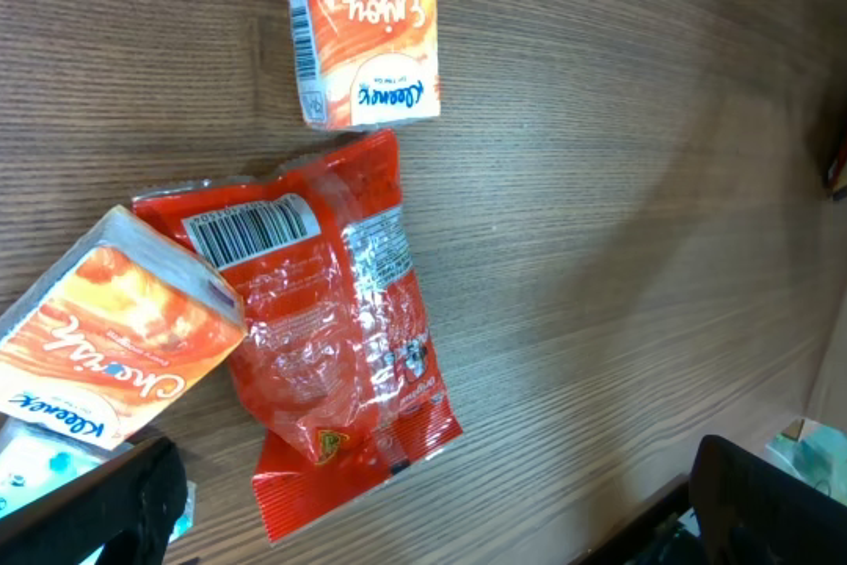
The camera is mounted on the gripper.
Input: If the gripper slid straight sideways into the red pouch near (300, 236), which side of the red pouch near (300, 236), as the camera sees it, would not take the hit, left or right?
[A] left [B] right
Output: [A] left
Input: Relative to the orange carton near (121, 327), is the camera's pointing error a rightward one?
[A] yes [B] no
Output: [A] yes
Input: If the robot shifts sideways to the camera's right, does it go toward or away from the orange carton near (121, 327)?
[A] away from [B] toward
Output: [A] away from
